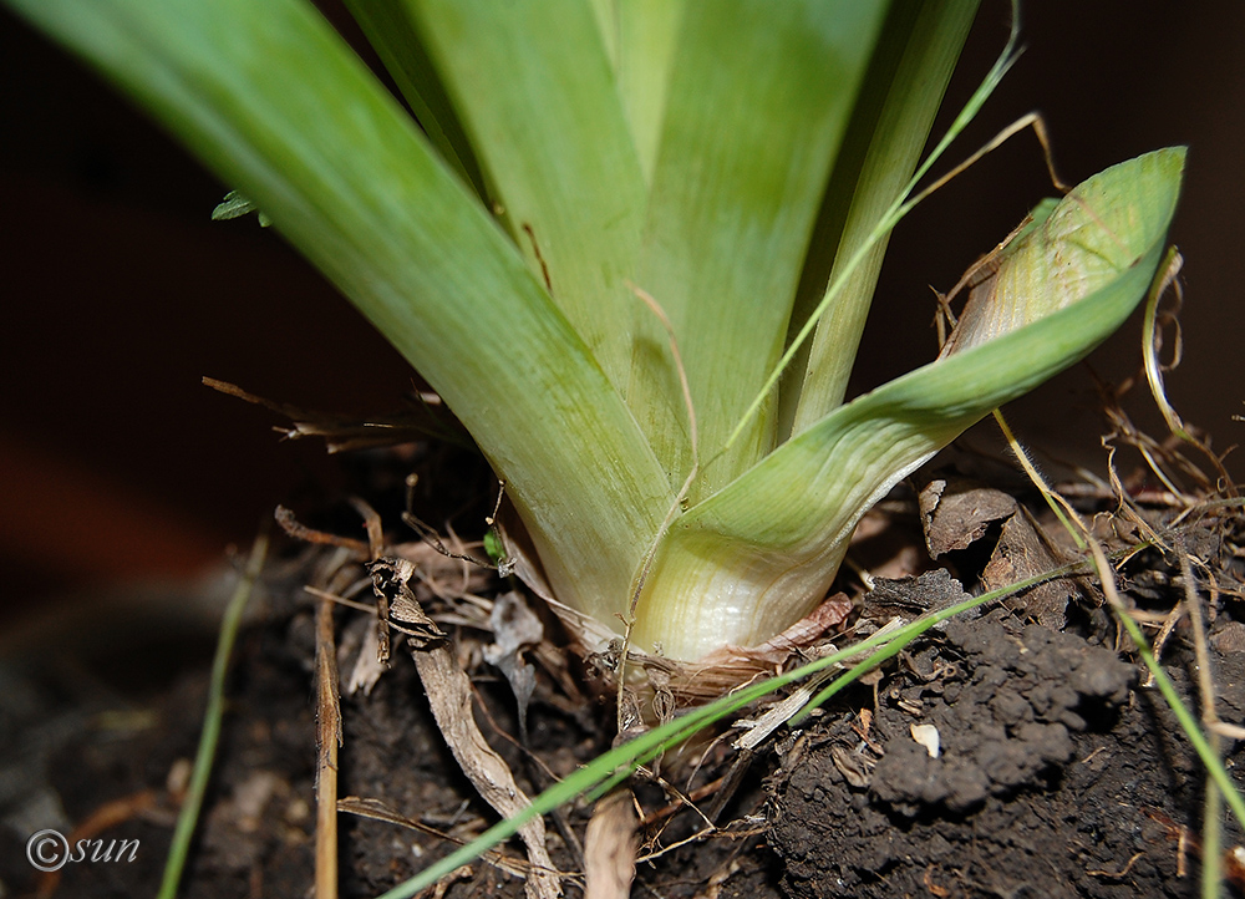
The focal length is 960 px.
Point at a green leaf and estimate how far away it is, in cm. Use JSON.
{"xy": [906, 421], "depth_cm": 13.1}
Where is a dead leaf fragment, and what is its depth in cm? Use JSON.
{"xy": [960, 512], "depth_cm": 16.3}
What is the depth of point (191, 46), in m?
0.10
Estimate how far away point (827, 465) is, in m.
0.13
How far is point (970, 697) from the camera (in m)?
0.14
